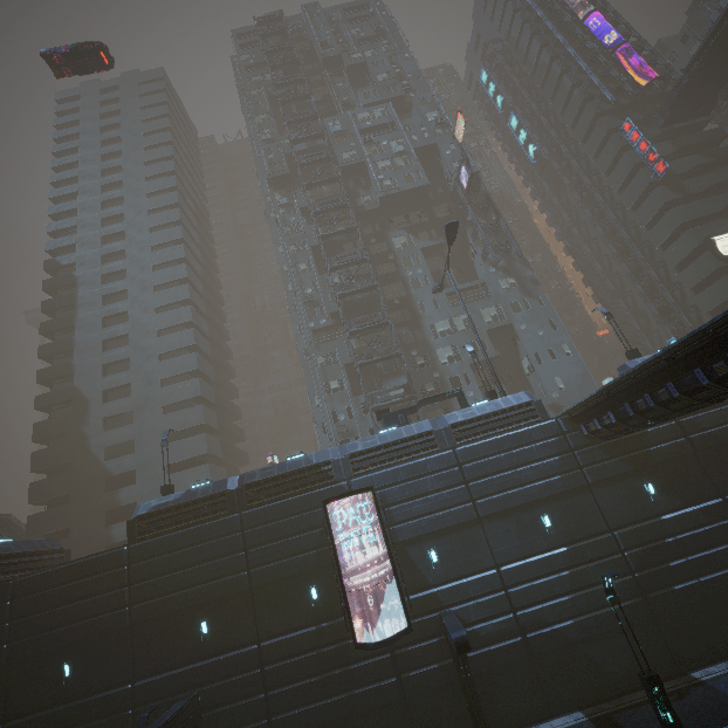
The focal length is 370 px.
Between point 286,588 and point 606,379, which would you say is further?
point 606,379

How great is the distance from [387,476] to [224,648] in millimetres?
11164

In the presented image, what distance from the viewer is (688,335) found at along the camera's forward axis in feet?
38.2

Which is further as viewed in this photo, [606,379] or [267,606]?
[606,379]

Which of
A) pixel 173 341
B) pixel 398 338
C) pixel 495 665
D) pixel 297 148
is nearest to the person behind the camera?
pixel 495 665

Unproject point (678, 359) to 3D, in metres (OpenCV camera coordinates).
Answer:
(10.78, -0.13, 12.87)

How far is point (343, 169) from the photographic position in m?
45.1

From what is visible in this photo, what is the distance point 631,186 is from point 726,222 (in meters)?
10.1

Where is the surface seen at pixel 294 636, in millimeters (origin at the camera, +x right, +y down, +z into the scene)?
(-3292, 12839, 17566)

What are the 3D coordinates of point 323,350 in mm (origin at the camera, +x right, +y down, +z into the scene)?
(-4218, -1374, 38946)

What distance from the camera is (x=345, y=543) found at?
19.0m

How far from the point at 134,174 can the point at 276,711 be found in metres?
59.5

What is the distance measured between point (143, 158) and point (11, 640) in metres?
54.9

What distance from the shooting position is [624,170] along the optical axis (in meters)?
44.3

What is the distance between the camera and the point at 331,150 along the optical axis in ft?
160

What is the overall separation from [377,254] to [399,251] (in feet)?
8.50

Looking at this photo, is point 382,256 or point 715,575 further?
point 382,256

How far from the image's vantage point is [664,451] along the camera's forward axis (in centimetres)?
1974

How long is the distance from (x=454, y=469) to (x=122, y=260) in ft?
150

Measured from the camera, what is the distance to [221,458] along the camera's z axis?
1519 inches

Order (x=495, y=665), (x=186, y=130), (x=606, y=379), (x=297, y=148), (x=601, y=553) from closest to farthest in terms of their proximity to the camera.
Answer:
(x=495, y=665) < (x=601, y=553) < (x=606, y=379) < (x=297, y=148) < (x=186, y=130)

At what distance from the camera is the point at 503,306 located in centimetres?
3968

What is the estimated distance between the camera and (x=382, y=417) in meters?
24.1
